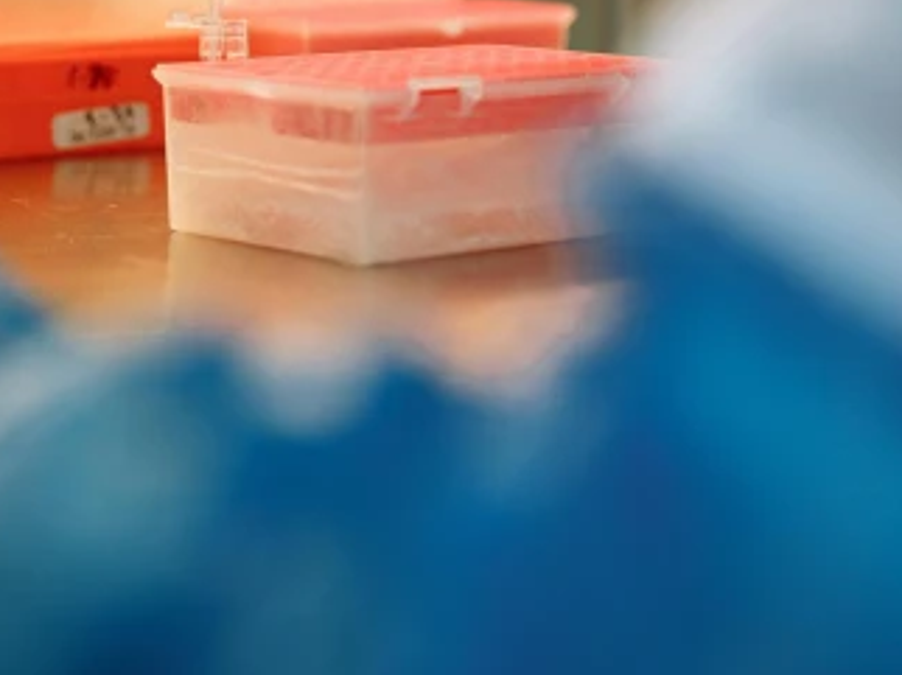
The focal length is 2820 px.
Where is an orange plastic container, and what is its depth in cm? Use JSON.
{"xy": [35, 102], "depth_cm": 85.0}
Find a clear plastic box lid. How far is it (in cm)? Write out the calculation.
Position in the image: (404, 91)
Edge pixels: (169, 96), (645, 68)
Span in pixels = sqrt((645 - 169)^2 + (96 - 68)^2) = 477 px
Actual span ≈ 12.3 cm
Distance from the camera = focal length * actual span / span in pixels = 2820 * 12.3 / 477 = 72.7 cm
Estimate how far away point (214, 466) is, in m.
0.42
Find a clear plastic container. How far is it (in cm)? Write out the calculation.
Position in the image: (387, 149)
Edge pixels: (169, 161), (612, 116)
Span in pixels = sqrt((612 - 169)^2 + (161 - 116)^2) = 445 px
Actual span ≈ 11.4 cm
Distance from the camera = focal length * actual span / span in pixels = 2820 * 11.4 / 445 = 72.2 cm
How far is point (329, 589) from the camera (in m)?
0.41
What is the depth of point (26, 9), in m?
0.87
